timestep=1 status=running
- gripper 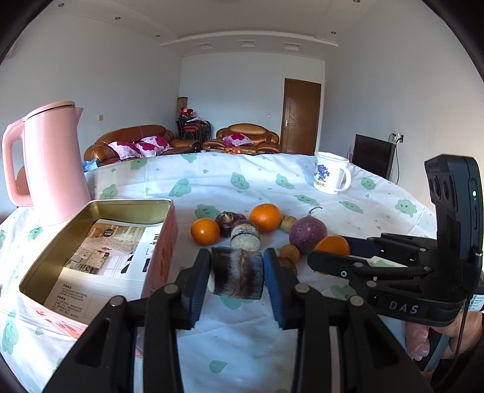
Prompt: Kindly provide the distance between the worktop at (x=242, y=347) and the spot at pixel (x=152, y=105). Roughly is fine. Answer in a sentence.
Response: As the crow flies, the worktop at (x=242, y=347) to the spot at pixel (x=152, y=105) is 13 feet.

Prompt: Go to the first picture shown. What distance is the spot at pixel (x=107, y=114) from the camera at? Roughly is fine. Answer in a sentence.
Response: The spot at pixel (x=107, y=114) is at a depth of 7 feet.

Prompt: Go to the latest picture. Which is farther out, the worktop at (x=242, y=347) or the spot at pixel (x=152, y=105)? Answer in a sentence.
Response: Measured from the camera, the farther of the worktop at (x=242, y=347) and the spot at pixel (x=152, y=105) is the spot at pixel (x=152, y=105).

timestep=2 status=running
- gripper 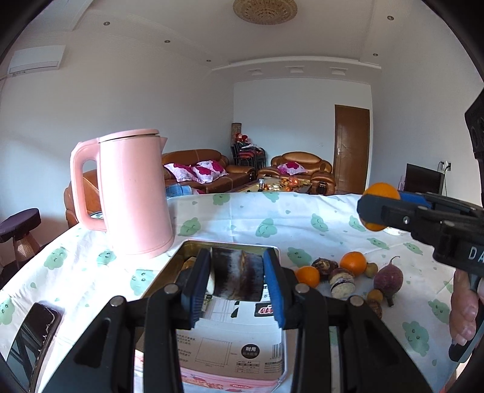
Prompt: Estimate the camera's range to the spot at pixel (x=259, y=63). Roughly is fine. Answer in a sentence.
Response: The spot at pixel (x=259, y=63) has a depth from the camera of 10 feet.

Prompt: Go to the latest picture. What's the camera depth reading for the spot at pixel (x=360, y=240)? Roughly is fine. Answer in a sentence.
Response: The spot at pixel (x=360, y=240) lies at roughly 1 foot from the camera.

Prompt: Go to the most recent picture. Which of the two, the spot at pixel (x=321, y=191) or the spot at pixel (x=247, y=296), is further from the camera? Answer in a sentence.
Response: Of the spot at pixel (x=321, y=191) and the spot at pixel (x=247, y=296), the more remote from the camera is the spot at pixel (x=321, y=191).

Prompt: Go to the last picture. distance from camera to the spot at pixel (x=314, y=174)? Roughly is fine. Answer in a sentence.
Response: By my estimate, the spot at pixel (x=314, y=174) is 11 feet from the camera.

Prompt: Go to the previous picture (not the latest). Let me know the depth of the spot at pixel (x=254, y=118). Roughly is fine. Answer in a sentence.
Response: The spot at pixel (x=254, y=118) has a depth from the camera of 13 feet.

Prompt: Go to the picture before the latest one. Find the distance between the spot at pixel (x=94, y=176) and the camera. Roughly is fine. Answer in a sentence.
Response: Seen from the camera, the spot at pixel (x=94, y=176) lies at a depth of 1 foot.

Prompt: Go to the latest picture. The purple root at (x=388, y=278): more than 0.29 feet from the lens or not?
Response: Yes

